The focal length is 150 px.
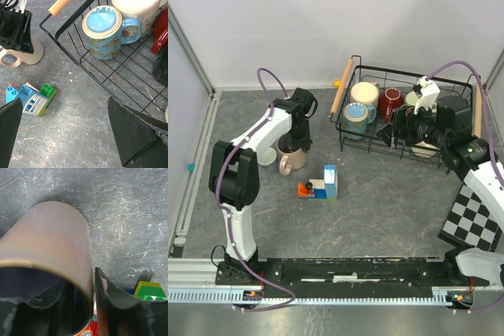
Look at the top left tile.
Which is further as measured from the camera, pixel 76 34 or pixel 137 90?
pixel 76 34

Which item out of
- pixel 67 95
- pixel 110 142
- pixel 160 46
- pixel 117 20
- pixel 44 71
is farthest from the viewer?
pixel 44 71

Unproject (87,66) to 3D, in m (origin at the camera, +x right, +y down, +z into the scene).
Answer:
(0.011, -0.053, 0.456)

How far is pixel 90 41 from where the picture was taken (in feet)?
1.14

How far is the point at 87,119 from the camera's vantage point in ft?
1.36

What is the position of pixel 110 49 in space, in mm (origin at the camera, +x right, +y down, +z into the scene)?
(61, -82, 372)

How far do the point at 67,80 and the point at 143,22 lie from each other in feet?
0.81

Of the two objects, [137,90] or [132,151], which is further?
[137,90]

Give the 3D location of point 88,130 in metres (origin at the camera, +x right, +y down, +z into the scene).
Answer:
(0.010, 0.123, 0.406)

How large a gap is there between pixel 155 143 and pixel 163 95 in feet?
1.13

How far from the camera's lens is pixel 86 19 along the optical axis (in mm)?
333

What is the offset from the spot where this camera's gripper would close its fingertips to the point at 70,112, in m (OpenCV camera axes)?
(-0.021, 0.064, 0.281)

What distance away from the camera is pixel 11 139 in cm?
11.5

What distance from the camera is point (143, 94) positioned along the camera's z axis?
39.7 centimetres

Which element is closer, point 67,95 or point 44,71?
point 67,95

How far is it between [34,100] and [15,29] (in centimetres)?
17.5

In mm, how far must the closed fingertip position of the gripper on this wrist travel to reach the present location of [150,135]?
87

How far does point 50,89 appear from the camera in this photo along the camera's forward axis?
41.8 cm

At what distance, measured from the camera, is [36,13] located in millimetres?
563

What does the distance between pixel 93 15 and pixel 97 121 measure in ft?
0.86

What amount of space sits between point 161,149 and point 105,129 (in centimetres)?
34.0

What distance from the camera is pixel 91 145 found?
394mm

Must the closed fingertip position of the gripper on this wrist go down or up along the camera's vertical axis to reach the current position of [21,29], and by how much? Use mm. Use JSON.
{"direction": "up", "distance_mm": 145}

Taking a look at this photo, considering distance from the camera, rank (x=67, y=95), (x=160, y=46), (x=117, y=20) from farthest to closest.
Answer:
1. (x=67, y=95)
2. (x=160, y=46)
3. (x=117, y=20)

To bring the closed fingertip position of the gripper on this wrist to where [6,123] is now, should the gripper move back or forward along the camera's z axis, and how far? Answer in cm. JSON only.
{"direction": "back", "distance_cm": 4.5}

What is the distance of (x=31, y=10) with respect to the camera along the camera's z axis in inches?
22.63

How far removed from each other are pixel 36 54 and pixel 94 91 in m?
0.21
